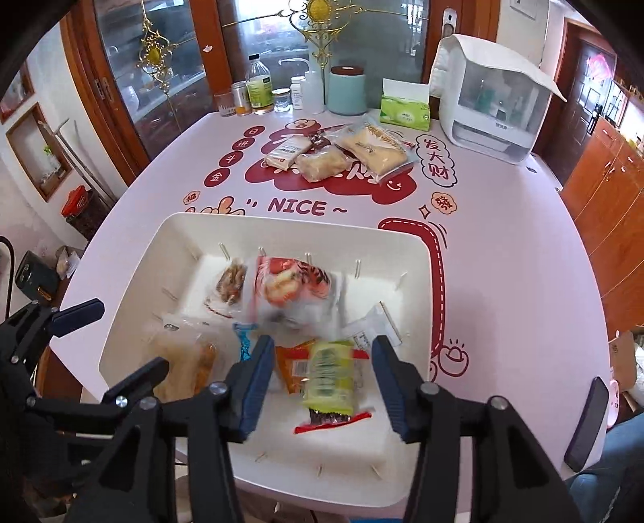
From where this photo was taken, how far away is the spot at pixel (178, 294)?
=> Depth: 29.4 centimetres.
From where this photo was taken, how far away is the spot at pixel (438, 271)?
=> Depth: 30.5 centimetres.
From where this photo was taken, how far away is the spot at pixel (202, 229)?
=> Depth: 28.3 centimetres.
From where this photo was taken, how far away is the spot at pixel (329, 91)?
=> Depth: 51.4 centimetres.
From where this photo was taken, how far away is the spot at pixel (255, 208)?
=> Depth: 37.7 centimetres.
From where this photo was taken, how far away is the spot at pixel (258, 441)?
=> Depth: 20.8 centimetres.
